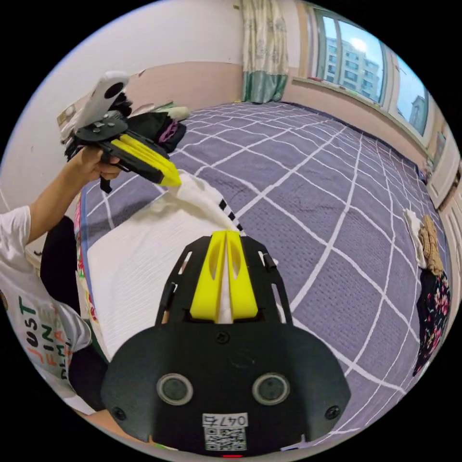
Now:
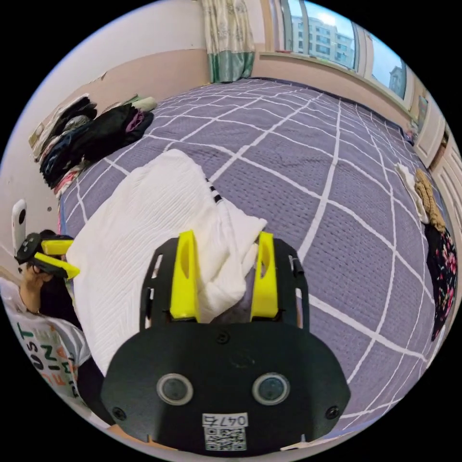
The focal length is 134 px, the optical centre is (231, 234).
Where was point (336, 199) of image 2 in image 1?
[339, 247]
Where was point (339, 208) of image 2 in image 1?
[340, 255]
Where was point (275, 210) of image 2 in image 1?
[287, 252]
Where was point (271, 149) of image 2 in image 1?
[292, 192]
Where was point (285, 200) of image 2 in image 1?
[297, 244]
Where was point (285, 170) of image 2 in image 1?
[301, 215]
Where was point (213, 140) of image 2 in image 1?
[242, 173]
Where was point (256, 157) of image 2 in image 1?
[279, 199]
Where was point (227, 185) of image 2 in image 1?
[251, 222]
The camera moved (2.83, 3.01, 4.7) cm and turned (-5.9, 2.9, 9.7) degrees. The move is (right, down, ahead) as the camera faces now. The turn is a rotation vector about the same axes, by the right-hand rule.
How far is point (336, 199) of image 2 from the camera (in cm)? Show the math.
In image 1: (339, 247)
Lens distortion: too large to triangulate
Estimated depth ≈ 21.0 cm
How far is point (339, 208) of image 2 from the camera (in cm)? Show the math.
In image 1: (340, 255)
Lens distortion: too large to triangulate
Estimated depth ≈ 20.2 cm
